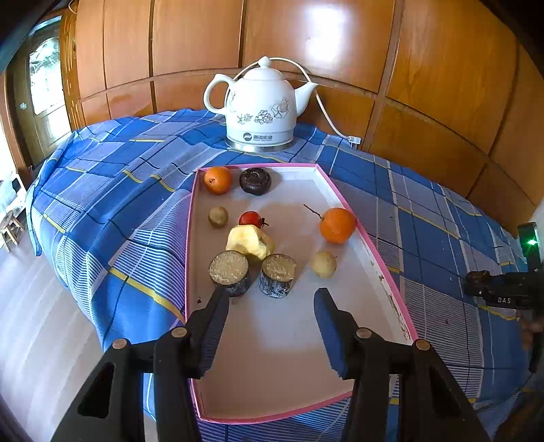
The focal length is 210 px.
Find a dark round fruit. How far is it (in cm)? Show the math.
Pixel: (255, 181)
Edges: (239, 181), (271, 181)
Apparent span = 271 - 239 = 32 px
Physical span ≈ 4.5 cm
Distance from the camera = focal length · physical span / apparent span = 210 · 4.5 / 32 = 29.5 cm
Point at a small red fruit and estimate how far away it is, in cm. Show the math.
Pixel: (251, 218)
Edges: (240, 216), (264, 221)
Apparent span = √((264 - 240)² + (221 - 216)²) = 25 px
Physical span ≈ 2.8 cm
Distance from the camera = focal length · physical span / apparent span = 210 · 2.8 / 25 = 23.5 cm
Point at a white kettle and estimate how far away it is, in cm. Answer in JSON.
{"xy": [260, 105], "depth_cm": 32.7}
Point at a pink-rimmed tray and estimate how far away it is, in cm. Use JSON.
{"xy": [340, 201], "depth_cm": 26.0}
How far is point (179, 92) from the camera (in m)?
0.545
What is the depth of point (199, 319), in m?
0.084
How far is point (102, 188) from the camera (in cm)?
29.7
